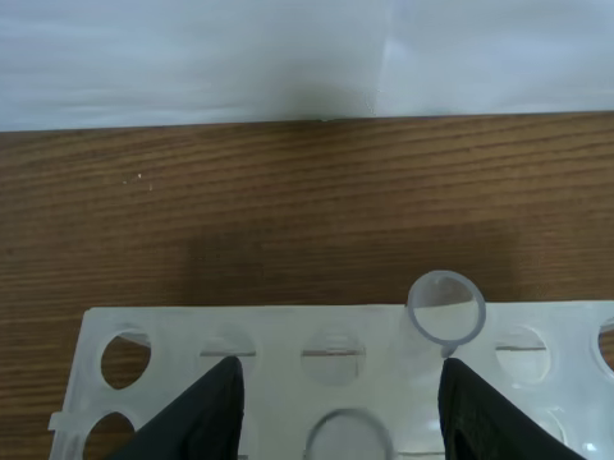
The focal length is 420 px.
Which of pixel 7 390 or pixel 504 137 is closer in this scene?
pixel 7 390

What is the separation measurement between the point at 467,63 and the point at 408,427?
0.198 m

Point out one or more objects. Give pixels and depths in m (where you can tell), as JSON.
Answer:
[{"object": "rack", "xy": [181, 329], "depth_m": 0.129}, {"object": "clear tube", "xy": [445, 307]}]

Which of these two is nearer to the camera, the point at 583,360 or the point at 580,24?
the point at 583,360

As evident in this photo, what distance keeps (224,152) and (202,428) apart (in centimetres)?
20.9

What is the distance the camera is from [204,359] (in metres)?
0.125

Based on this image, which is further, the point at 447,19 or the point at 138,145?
the point at 138,145

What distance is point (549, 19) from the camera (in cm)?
20.1

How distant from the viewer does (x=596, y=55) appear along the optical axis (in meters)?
0.220

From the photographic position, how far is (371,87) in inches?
9.68

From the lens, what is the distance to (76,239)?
24.6cm

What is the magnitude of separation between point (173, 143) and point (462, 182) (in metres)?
0.182

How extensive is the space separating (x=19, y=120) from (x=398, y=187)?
24.3cm

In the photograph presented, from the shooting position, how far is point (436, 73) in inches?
9.23

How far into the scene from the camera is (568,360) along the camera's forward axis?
0.117 m

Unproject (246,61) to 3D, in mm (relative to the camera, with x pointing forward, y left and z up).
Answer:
(230, 33, 92)

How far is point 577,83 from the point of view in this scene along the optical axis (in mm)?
240

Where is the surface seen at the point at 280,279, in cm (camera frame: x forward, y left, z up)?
(22.8, 1.4, -2.7)
